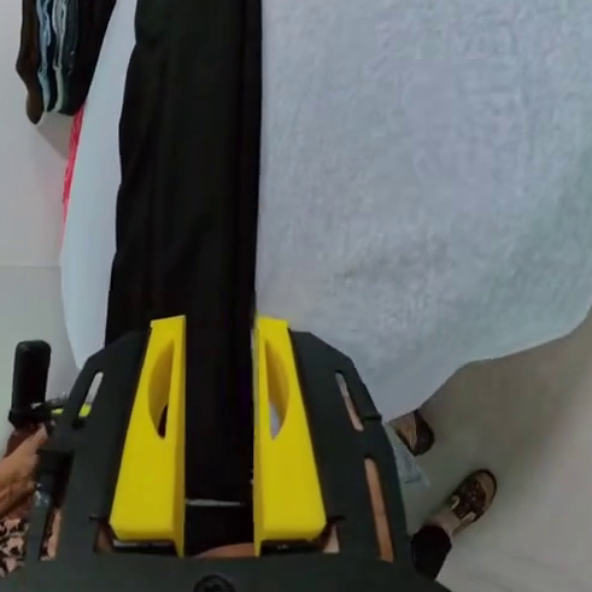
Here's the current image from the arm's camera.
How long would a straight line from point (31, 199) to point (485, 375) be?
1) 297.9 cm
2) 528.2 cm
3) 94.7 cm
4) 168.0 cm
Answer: 4
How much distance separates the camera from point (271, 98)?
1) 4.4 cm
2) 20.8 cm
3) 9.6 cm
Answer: 2
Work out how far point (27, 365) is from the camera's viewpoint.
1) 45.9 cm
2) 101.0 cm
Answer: 1
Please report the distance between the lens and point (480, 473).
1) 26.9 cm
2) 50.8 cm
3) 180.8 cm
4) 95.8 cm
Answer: 4
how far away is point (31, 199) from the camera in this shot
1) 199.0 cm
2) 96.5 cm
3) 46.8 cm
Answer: 2
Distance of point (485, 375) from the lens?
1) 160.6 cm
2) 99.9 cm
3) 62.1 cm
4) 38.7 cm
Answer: 2
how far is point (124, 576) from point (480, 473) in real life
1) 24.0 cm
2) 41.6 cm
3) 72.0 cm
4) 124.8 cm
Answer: 4
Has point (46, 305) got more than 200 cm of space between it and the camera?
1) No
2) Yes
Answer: 1
